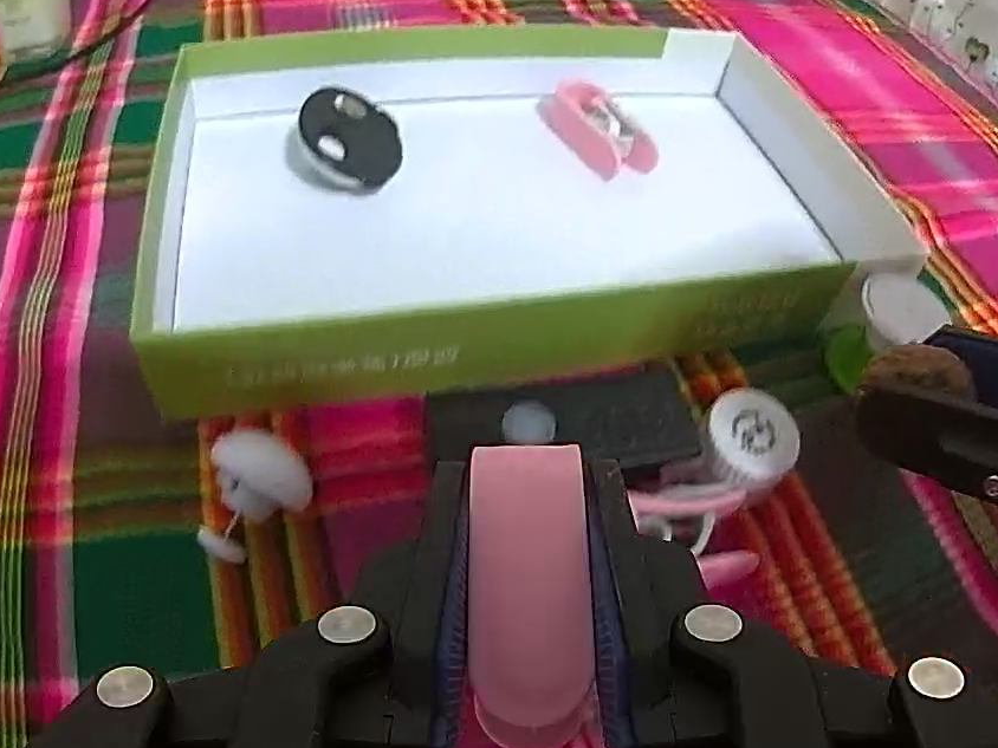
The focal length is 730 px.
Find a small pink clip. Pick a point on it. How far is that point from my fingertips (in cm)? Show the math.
Where the fingertips would meet: at (523, 488), depth ~ 13.1 cm
Small pink clip: at (581, 110), depth ~ 27.9 cm
Ahead = object depth - fingertip depth = 27.9 - 13.1 = 14.8 cm
Right of the fingertips ~ 2.3 cm
Down from the fingertips ~ -10.8 cm
Total distance = sqrt(ahead**2 + right**2 + down**2) = sqrt(14.8**2 + 2.3**2 + (-10.8)**2) = 18.5 cm
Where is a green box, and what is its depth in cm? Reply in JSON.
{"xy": [496, 265], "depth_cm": 23.4}
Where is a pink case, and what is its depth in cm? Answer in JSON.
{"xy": [527, 541], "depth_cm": 10.4}
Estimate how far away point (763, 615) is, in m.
0.165
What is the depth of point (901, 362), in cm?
15.4
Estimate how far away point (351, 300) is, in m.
0.216
